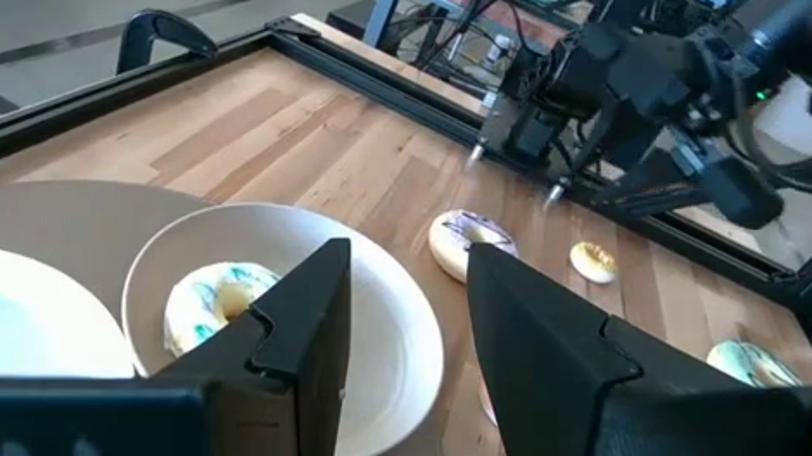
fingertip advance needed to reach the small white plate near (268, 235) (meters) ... 0.280
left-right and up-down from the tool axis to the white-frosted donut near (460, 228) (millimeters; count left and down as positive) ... [-70, 166]
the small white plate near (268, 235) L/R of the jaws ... left
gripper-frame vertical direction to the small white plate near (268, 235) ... down
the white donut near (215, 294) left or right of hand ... left
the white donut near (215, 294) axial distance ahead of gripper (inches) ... 7.3
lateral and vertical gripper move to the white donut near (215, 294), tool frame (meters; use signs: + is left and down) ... [0.101, 0.122]
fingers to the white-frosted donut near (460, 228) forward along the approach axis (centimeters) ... 36.9
